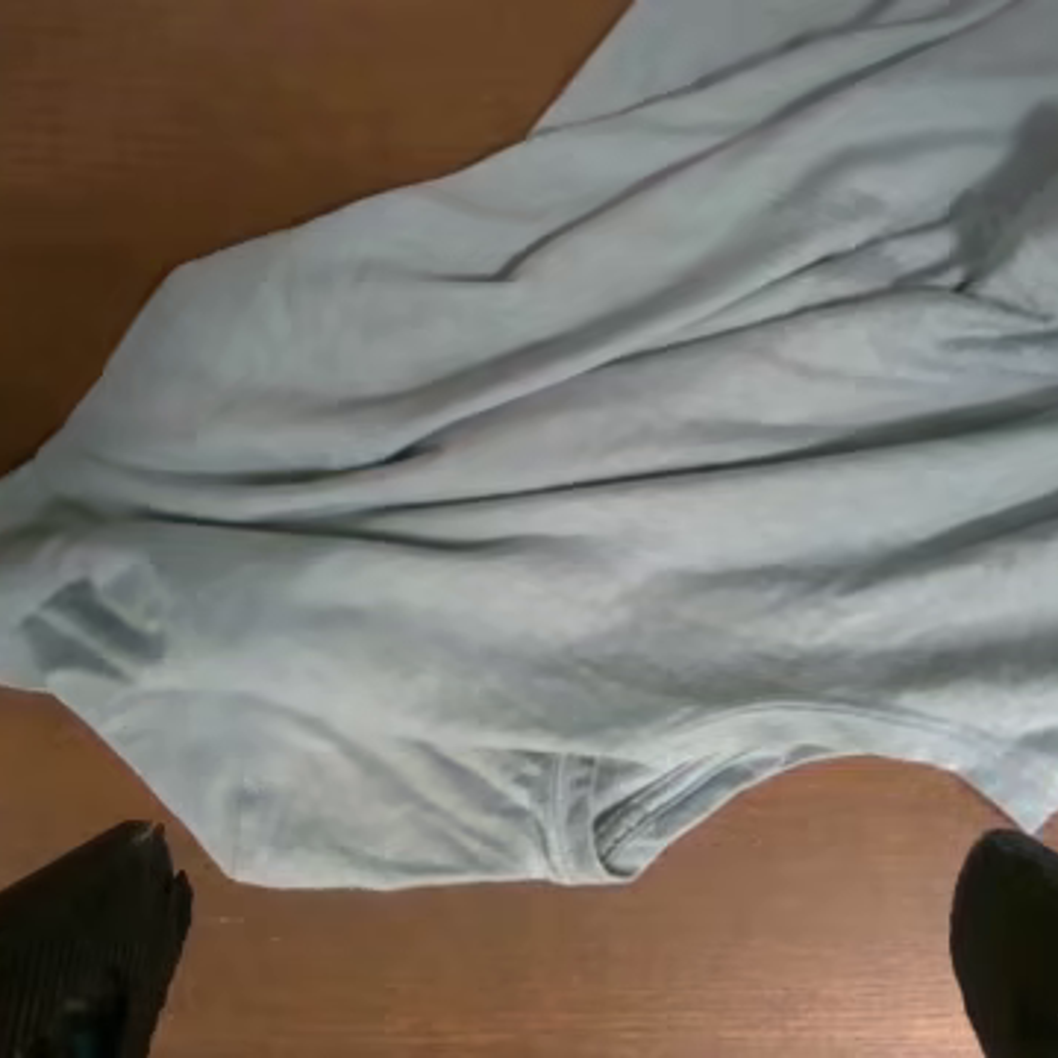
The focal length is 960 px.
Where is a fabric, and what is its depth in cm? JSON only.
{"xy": [771, 436], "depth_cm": 38.6}
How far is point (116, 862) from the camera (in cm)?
8.3
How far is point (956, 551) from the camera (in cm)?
37.7
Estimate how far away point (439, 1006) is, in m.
0.341
